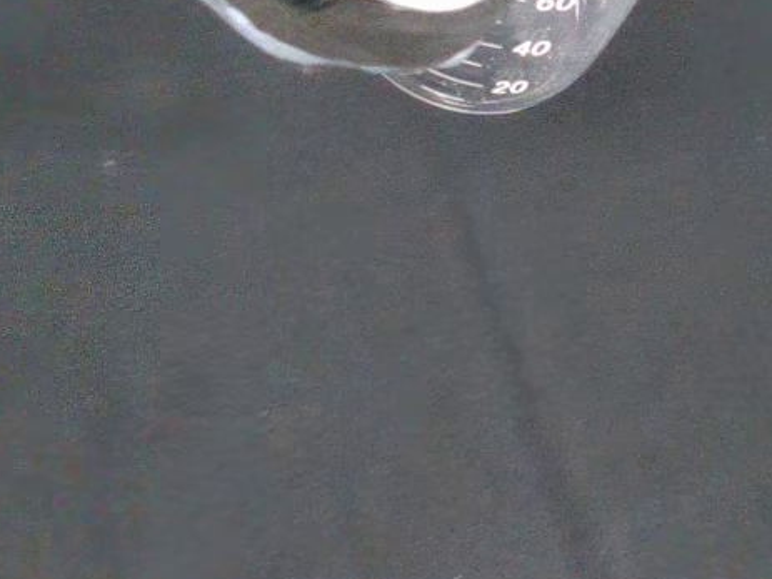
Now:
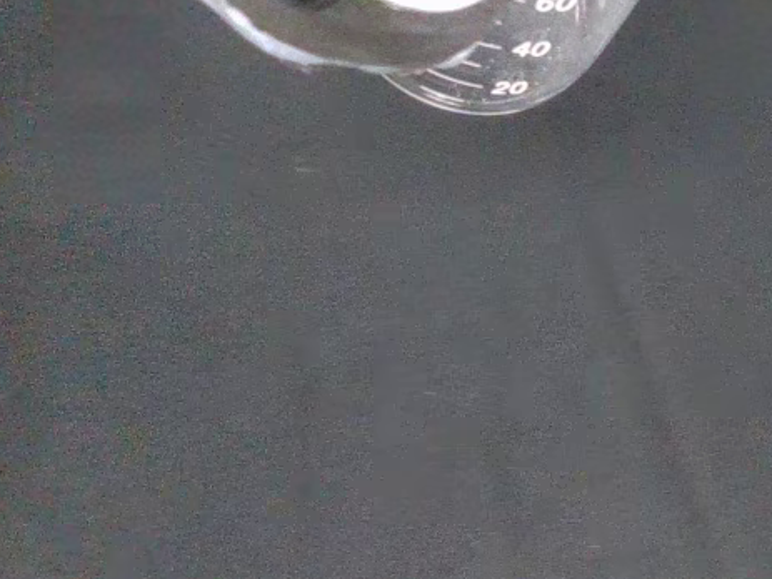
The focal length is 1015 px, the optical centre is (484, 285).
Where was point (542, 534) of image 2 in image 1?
[396, 567]
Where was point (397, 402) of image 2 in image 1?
[227, 425]
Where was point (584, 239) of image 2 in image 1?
[455, 227]
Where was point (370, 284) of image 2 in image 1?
[200, 291]
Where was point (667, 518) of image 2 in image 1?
[545, 539]
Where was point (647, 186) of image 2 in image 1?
[530, 163]
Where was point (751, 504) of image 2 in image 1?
[643, 518]
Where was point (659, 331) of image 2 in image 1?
[540, 326]
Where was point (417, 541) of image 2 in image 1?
out of view
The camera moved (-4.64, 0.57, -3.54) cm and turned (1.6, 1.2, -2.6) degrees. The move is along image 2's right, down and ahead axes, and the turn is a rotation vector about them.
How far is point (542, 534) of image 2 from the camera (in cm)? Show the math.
In image 1: (396, 567)
Lens distortion: small
Corrected for the turn = (396, 567) rotated by (-1.6, -1.2, 2.6) degrees = (360, 594)
Shift in x = 360 − 542 = -182 px
Pixels from centre = 360 − 484 = -124 px
Depth = (focal length × move right − pixels from centre × move ahead) / shift = (1015 × (-4.64) − (-124) × (-3.54)) / (-182) = (-4709.6 − 438.96) / (-182) = -5148.56 / (-182) = 28.3 cm
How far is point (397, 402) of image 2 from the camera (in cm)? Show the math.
In image 1: (227, 425)
Lens distortion: small
Corrected for the turn = (227, 425) rotated by (-1.6, -1.2, 2.6) degrees = (196, 442)
Shift in x = 196 − 397 = -201 px
Pixels from centre = 196 − 484 = -288 px
Depth = (focal length × move right − pixels from centre × move ahead) / shift = (1015 × (-4.64) − (-288) × (-3.54)) / (-201) = (-4709.6 − 1019.52) / (-201) = -5729.12 / (-201) = 28.5 cm
